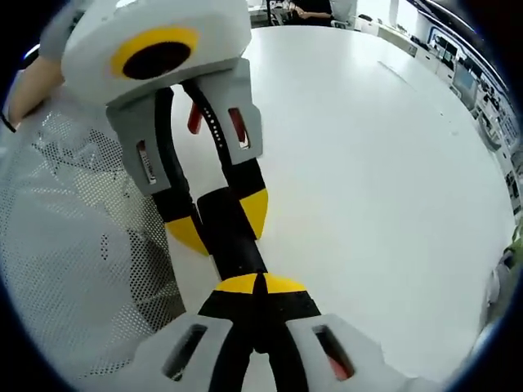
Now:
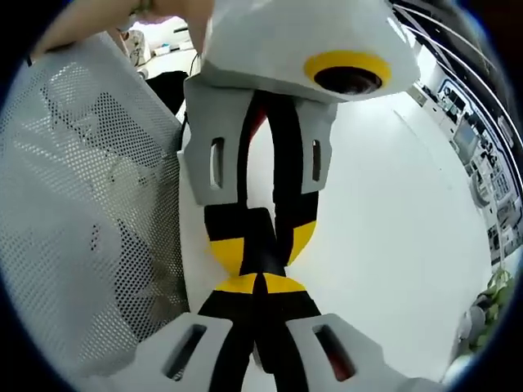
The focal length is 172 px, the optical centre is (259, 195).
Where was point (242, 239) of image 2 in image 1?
[189, 218]
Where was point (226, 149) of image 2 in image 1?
[148, 148]
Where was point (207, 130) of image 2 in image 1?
[130, 139]
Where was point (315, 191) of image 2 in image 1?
[252, 159]
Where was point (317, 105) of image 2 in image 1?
[220, 74]
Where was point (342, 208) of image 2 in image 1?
[322, 171]
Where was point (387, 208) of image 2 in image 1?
[380, 162]
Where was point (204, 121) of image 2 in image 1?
[126, 133]
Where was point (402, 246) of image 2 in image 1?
[405, 202]
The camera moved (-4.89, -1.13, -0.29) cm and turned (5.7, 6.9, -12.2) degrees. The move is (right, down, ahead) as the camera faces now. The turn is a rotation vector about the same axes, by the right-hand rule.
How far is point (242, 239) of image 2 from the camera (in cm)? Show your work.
Same point in image 1: (189, 218)
Lens distortion: small
With the camera's turn undone = (189, 218) rotated by (-5.7, -6.9, 12.2) degrees = (157, 219)
Parallax in x = 157 - 242 = -85 px
Pixels from centre = 157 - 259 = -102 px
Depth = (focal length * move right - pixels from centre * move ahead) / parallax = (172 * (-4.89) - (-102) * (-0.29)) / (-85) = (-841.08 - 29.58) / (-85) = -870.66 / (-85) = 10.2 cm
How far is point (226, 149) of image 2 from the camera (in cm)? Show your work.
Same point in image 1: (148, 148)
Lens distortion: too large to triangulate
Depth: about 7.6 cm
